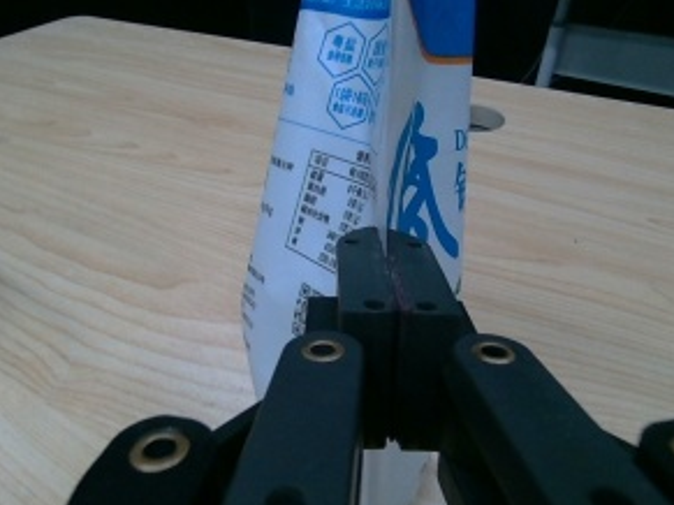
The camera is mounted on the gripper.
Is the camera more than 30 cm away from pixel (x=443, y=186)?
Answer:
no
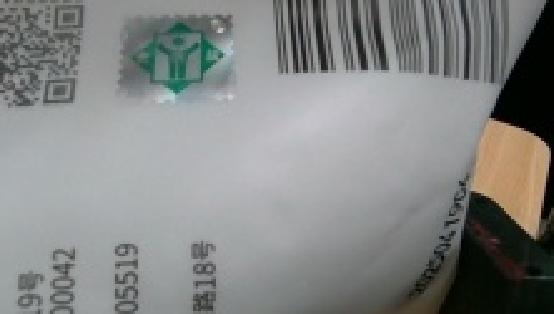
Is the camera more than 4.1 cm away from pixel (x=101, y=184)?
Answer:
yes
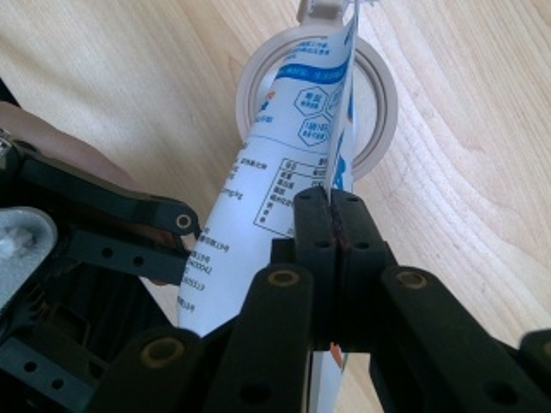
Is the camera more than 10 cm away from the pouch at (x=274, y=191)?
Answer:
yes
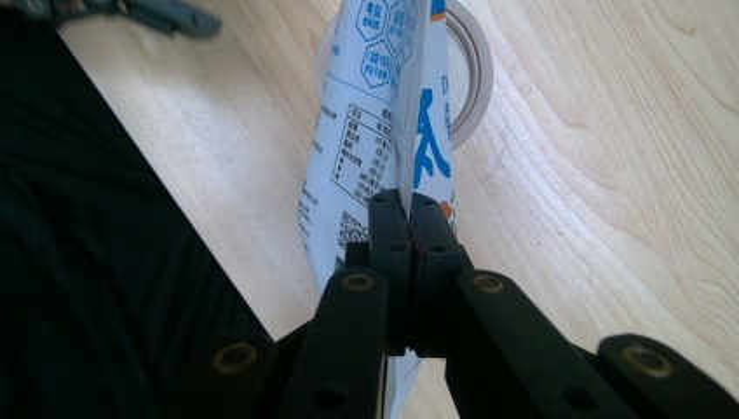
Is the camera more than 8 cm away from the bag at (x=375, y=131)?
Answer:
yes
